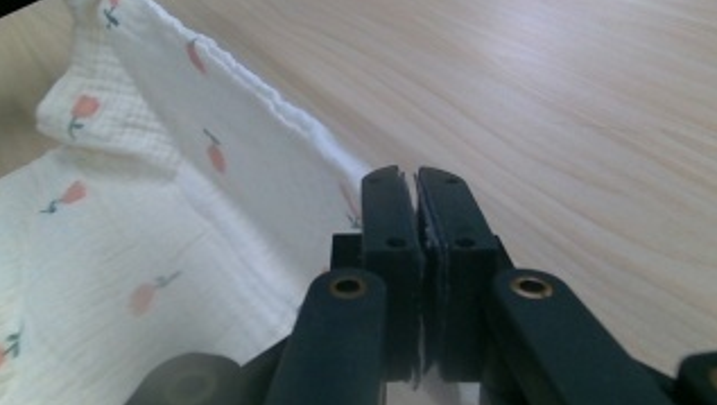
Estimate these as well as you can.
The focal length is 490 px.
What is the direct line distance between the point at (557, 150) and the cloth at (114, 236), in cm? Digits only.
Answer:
23.2
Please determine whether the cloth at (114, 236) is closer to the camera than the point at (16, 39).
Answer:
Yes
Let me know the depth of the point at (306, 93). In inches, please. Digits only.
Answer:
12.1
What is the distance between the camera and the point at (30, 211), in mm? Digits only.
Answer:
285
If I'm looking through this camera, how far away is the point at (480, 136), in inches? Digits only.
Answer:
10.1
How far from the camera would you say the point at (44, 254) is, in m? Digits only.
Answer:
0.262
